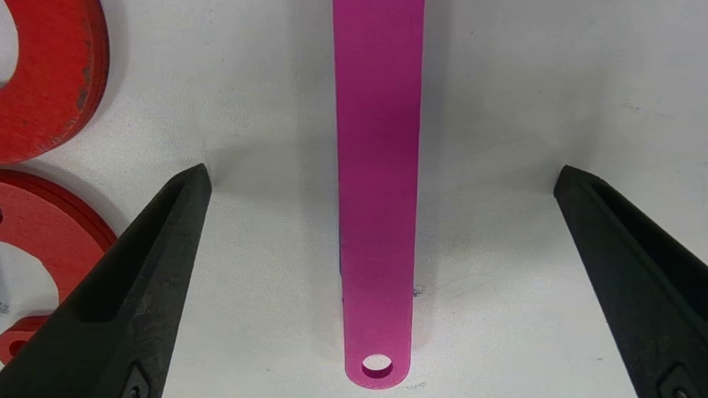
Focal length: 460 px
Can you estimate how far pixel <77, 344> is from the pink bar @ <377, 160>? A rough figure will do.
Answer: 7cm
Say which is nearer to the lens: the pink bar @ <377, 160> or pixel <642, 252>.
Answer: pixel <642, 252>
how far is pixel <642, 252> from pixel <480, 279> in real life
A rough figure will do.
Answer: 6cm
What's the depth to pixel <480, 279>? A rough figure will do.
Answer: 14cm
